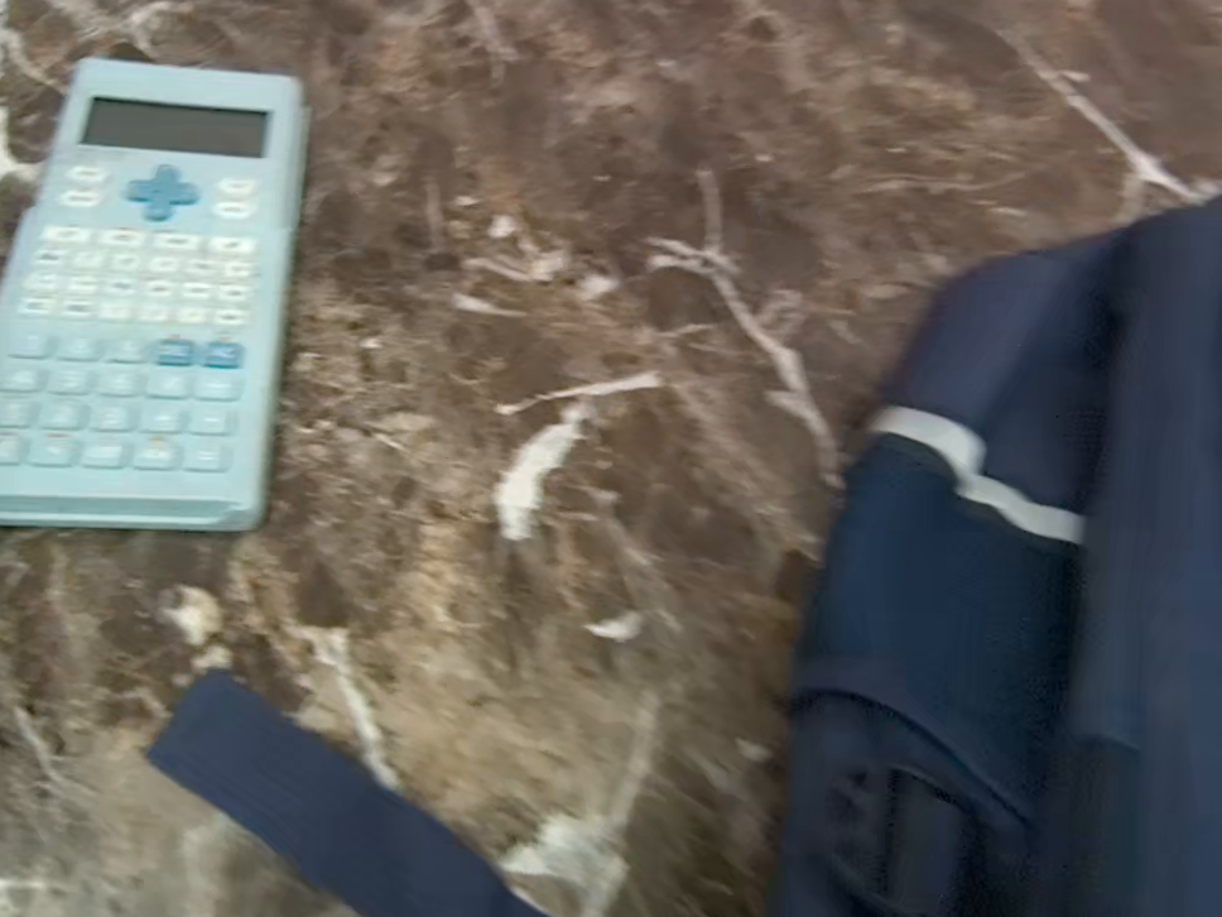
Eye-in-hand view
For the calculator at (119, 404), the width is 8.3 centimetres.
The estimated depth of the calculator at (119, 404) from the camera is 23.5 centimetres.
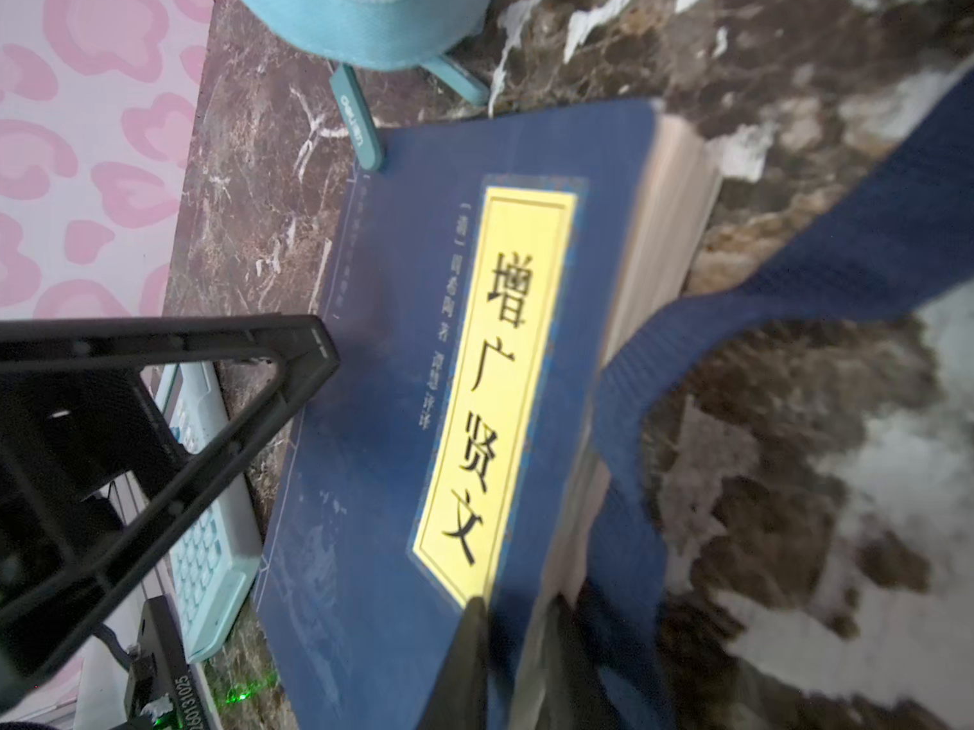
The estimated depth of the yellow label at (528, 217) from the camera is 9.5 centimetres.
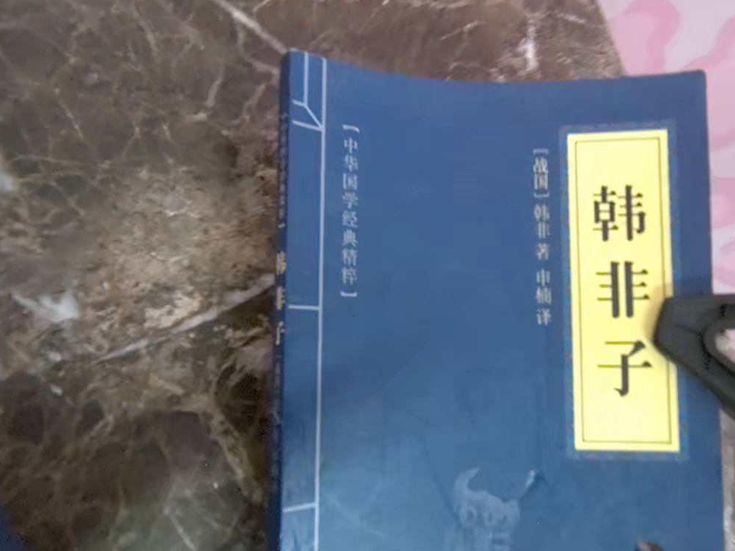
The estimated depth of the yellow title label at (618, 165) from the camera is 15.4 centimetres.
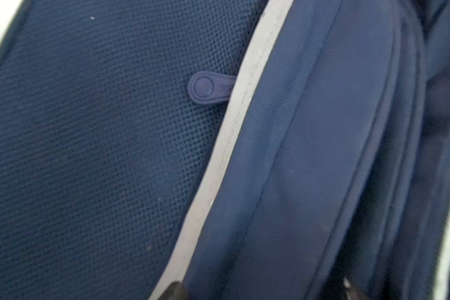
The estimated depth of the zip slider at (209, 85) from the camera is 10.7 centimetres.
